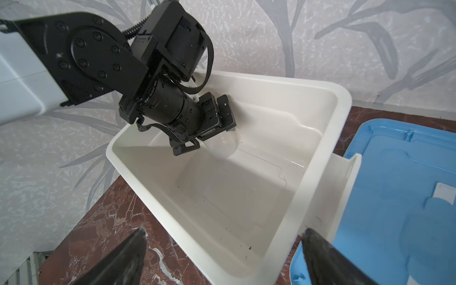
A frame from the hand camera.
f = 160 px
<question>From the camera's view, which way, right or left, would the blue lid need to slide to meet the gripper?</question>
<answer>Left</answer>
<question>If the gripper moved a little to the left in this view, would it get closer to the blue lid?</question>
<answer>No</answer>
